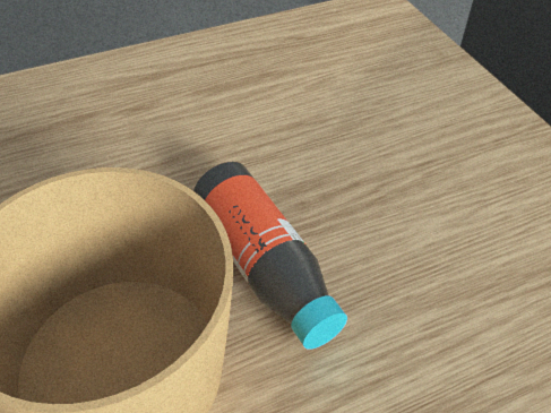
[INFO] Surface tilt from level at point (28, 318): 84°
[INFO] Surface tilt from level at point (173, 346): 0°
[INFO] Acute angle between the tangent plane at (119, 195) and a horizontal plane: 86°
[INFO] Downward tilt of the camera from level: 49°
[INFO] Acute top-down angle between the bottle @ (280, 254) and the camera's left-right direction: 59°
